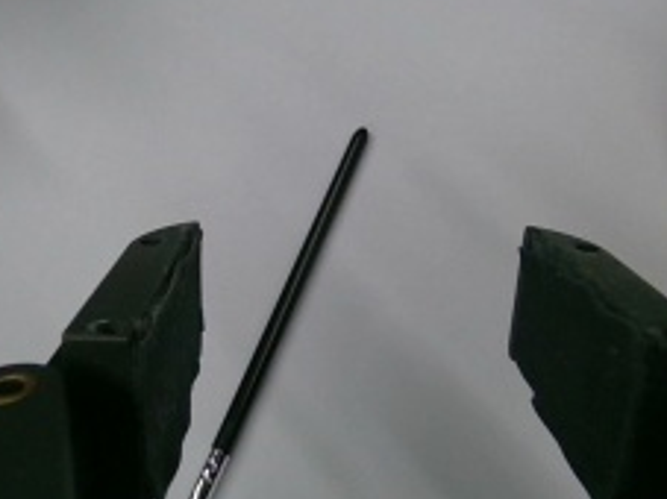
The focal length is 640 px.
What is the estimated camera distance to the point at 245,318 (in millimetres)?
197

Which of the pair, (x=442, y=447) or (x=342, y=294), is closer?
(x=442, y=447)

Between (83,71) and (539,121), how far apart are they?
0.173 meters

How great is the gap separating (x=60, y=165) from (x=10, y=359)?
0.072 metres

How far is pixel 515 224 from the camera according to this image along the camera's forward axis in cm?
20.4

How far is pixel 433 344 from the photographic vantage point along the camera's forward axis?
0.622 ft

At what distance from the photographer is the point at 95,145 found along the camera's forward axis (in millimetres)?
229

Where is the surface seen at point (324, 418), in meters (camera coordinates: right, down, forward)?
(-0.003, 0.048, 0.183)

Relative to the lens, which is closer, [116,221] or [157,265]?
[157,265]

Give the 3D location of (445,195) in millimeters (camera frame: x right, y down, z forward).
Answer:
(36, -18, 210)

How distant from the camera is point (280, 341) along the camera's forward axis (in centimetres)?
19.3

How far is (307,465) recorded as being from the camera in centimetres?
17.8

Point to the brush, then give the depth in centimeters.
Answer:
[292, 297], 19.7 centimeters

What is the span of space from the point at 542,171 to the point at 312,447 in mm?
113

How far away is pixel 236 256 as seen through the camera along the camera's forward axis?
0.676 feet

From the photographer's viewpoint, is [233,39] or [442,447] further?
[233,39]

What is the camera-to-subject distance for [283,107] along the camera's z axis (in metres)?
0.230
